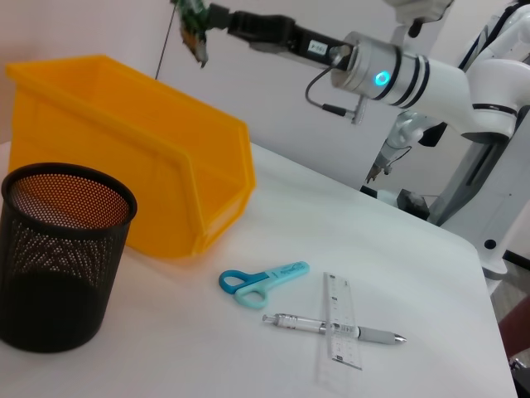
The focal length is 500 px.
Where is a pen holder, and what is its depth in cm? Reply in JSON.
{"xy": [67, 213], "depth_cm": 37.8}
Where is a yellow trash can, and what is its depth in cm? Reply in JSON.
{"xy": [89, 111], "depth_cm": 42.6}
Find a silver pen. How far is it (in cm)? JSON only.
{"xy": [286, 321], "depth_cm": 45.5}
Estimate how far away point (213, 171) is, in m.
0.56
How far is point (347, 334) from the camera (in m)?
0.47
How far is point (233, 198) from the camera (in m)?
0.51
